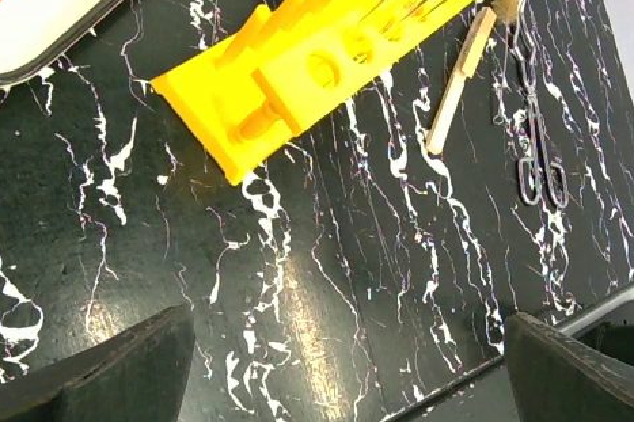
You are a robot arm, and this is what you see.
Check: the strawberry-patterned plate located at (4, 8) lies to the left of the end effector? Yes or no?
yes
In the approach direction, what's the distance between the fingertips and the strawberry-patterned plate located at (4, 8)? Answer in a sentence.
Measured along the approach axis, the fingertips are short of the strawberry-patterned plate located at (4, 8) by 19.4cm.
